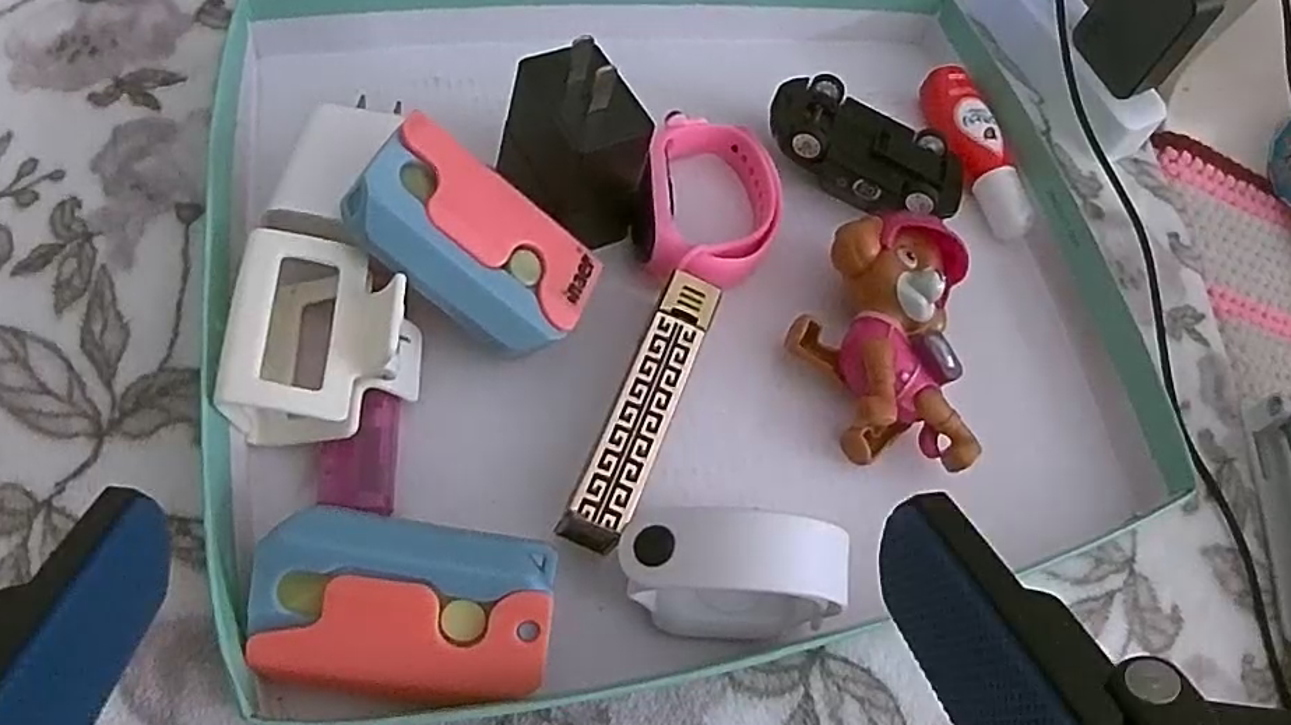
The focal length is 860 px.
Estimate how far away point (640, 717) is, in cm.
19.2
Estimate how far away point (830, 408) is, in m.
0.243
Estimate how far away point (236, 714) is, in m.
0.182
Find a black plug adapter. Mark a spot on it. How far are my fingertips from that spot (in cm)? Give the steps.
Where the fingertips would meet: at (525, 481), depth ≈ 12.9 cm
Black plug adapter: at (580, 133), depth ≈ 22.6 cm
Forward = object depth - fingertip depth = 22.6 - 12.9 = 9.7 cm
Right of the fingertips ≈ 1.5 cm
Down from the fingertips ≈ -6.6 cm
Total distance = √(forward² + right² + down²) = √(9.7² + 1.5² + (-6.6)²) = 11.8 cm
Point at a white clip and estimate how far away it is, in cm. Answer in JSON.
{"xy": [315, 358], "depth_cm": 20.9}
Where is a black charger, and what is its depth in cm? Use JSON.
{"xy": [1149, 21], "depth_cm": 28.1}
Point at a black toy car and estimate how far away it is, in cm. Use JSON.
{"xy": [865, 140], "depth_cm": 27.5}
